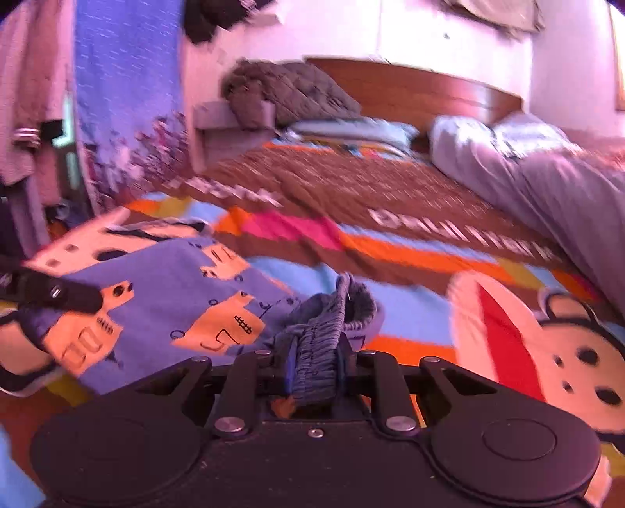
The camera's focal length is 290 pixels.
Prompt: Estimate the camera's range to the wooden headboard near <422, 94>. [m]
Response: 1.427 m

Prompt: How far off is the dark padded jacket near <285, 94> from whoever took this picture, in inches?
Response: 46.8 in

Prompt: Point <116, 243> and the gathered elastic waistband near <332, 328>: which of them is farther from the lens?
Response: point <116, 243>

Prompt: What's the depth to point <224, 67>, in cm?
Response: 134.7 cm

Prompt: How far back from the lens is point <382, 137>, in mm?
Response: 1317 mm

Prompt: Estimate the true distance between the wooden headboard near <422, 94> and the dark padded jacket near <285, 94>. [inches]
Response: 33.1 in

